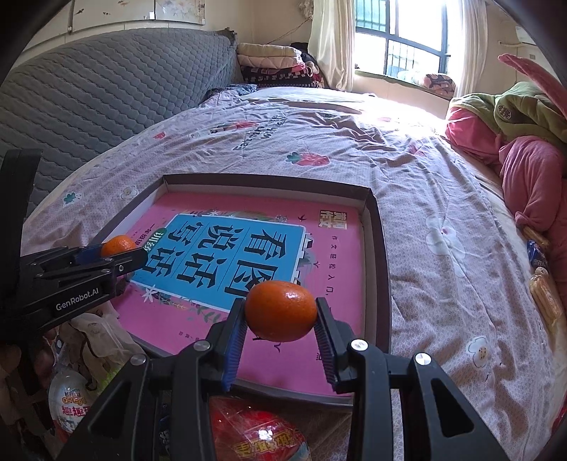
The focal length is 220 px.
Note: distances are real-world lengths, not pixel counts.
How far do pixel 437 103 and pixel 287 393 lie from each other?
3.071 metres

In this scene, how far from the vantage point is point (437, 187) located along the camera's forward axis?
0.298 metres

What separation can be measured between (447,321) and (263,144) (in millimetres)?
420

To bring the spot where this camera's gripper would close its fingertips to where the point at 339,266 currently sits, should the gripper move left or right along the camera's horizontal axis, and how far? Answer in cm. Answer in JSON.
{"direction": "right", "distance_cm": 5.0}

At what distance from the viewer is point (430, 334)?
13.7 centimetres

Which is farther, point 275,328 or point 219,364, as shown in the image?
point 275,328

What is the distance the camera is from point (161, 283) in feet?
0.586

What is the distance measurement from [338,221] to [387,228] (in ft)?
0.195

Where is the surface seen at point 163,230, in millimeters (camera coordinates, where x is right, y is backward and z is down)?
(-144, -238, -22)

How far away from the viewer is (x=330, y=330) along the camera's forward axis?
0.084 m

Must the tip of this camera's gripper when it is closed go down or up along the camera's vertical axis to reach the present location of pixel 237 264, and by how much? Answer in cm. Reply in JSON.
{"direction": "up", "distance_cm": 2.2}

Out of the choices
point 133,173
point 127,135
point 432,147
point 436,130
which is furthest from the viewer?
point 127,135

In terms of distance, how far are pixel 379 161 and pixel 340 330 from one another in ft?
1.230

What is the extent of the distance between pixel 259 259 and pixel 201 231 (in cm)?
8.0

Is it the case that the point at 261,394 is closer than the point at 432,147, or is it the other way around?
the point at 261,394

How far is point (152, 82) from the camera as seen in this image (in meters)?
0.644

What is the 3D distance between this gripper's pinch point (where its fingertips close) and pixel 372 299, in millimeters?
72

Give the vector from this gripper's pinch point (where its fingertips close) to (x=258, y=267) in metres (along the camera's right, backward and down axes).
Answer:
(-0.021, -0.062, -0.019)

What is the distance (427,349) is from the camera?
0.131 m

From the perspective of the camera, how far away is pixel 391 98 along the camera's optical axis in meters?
1.879

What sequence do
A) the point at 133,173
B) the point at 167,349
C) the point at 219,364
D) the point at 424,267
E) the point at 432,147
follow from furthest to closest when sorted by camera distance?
the point at 432,147 → the point at 133,173 → the point at 424,267 → the point at 167,349 → the point at 219,364

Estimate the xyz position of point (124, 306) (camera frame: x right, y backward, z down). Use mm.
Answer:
(-146, -159, 54)

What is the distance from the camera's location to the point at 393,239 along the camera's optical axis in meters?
0.217

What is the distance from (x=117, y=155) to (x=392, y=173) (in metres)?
0.683

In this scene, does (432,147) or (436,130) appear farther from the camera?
(436,130)

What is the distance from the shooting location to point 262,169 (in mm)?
338

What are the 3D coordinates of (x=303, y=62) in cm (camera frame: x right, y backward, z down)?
(18.4, -133.0, -156.2)
